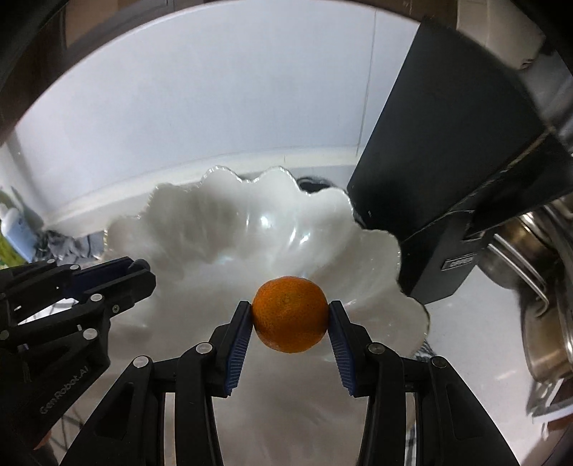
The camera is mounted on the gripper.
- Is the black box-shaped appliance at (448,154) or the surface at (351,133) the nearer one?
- The black box-shaped appliance at (448,154)
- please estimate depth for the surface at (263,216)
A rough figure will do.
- Approx. 21 centimeters
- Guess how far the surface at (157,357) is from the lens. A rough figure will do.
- Approx. 15 centimeters
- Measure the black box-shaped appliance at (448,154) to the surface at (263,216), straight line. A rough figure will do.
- Approx. 17 centimeters
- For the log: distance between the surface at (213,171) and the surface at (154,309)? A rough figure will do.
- Approx. 15 centimeters
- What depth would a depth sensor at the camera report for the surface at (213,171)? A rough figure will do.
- Approx. 20 centimeters
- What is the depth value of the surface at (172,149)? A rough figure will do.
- Approx. 22 centimeters
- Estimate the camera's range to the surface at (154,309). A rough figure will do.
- Approx. 18 centimeters
